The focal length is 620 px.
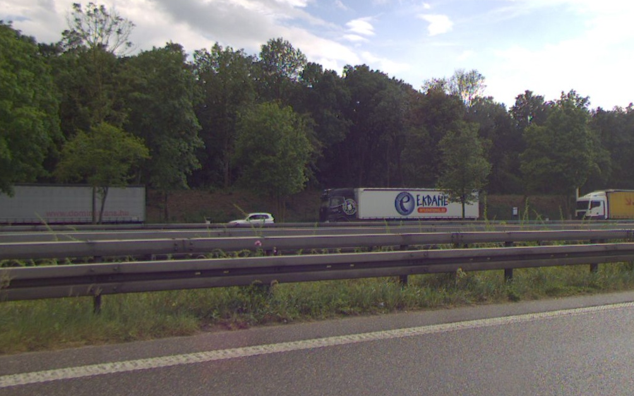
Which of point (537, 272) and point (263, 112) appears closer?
point (537, 272)

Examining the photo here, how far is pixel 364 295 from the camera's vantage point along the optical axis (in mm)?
7756

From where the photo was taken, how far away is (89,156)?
33.6m

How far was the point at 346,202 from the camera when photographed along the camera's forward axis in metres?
59.4

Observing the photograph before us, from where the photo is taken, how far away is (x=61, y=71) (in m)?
62.0

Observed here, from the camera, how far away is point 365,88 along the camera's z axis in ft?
255

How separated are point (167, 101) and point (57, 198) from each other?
586 inches

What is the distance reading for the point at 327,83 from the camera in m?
74.3

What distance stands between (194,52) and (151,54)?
6213mm

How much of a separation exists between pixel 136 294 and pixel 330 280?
9.34 ft

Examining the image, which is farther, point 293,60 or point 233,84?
point 293,60

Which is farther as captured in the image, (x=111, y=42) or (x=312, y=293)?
(x=111, y=42)

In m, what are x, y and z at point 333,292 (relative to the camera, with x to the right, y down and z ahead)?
(0.21, 1.14, 7.86)

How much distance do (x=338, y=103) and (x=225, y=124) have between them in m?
15.1

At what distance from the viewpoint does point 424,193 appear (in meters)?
62.1

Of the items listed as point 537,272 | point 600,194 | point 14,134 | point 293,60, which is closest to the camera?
point 537,272

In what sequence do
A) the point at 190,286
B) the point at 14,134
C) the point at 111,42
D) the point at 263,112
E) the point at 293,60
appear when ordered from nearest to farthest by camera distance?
the point at 190,286, the point at 14,134, the point at 111,42, the point at 263,112, the point at 293,60

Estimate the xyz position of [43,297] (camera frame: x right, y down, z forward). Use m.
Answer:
(-3.07, 1.08, 7.24)

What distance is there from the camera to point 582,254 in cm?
990

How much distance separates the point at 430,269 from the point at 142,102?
5573 cm

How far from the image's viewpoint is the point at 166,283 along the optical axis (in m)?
6.81

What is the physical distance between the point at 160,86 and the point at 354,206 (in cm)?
2366

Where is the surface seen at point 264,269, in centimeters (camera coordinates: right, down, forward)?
(-60, 81, 738)
